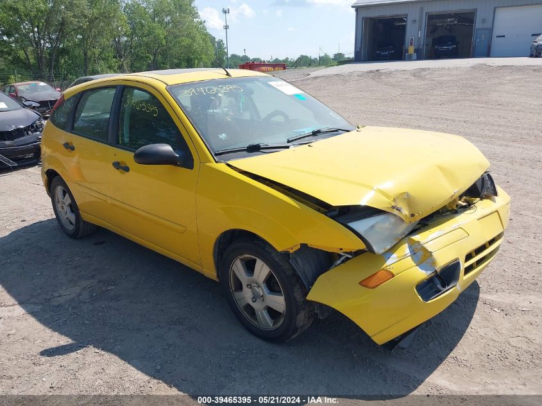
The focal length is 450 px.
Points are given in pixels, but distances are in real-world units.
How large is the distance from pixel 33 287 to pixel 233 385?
2.54 meters

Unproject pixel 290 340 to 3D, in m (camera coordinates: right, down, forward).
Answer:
(0.14, 0.96, 3.18)

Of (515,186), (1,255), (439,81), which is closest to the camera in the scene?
(1,255)

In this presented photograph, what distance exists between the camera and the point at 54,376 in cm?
306

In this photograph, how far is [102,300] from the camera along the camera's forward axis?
4.00 meters

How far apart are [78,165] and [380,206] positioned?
3.34 meters

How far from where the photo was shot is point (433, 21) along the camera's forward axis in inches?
1387

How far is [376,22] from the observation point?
123 ft

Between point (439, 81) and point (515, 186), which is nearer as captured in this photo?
point (515, 186)

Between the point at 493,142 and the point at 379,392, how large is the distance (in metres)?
7.62

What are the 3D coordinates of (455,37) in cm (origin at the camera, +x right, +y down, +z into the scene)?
(1372, -1233, 3378)

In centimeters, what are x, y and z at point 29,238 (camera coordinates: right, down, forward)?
(-291, 43, 546)

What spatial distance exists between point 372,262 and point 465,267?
0.67 meters

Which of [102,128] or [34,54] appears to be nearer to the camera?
[102,128]

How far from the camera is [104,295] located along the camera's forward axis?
4090 millimetres

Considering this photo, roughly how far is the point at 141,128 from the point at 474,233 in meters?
2.81

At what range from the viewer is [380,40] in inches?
1523

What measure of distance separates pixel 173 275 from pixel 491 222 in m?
2.81

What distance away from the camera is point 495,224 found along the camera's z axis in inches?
128

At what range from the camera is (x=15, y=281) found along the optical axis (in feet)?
14.6

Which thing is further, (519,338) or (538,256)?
(538,256)

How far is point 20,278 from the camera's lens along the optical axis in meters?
4.53

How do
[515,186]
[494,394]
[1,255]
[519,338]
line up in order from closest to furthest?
1. [494,394]
2. [519,338]
3. [1,255]
4. [515,186]
